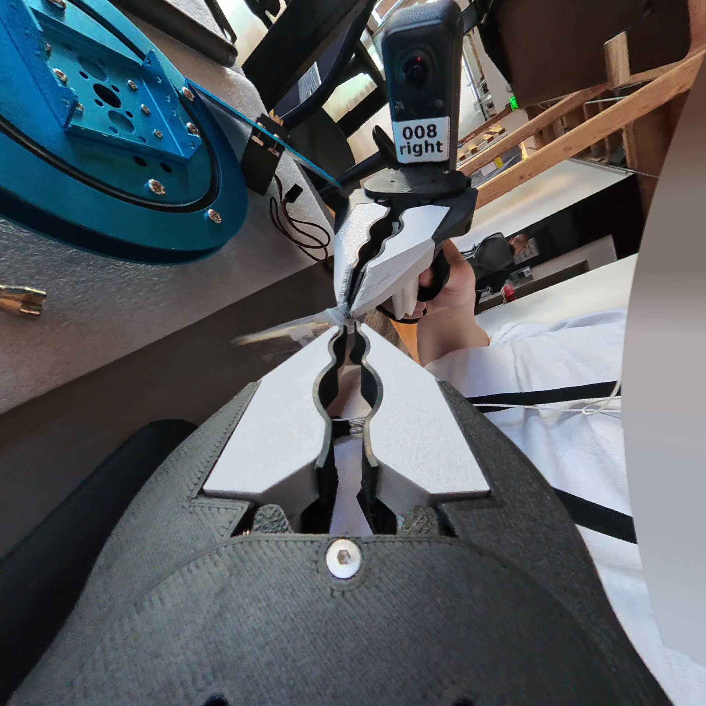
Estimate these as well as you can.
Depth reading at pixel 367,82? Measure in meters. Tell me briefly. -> About 3.389 m.
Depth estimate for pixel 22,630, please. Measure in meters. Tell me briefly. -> Somewhere near 0.066 m.
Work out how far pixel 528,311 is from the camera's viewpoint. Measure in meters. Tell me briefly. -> Somewhere near 3.368 m.
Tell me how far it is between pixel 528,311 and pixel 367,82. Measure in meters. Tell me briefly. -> It's about 3.196 m.
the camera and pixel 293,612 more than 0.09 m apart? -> no
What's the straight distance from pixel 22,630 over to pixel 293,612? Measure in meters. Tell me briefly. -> About 0.072 m apart.
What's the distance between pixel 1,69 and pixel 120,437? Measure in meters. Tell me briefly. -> approx 0.115 m
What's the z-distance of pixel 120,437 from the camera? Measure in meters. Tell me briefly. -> I'd say 0.107 m.
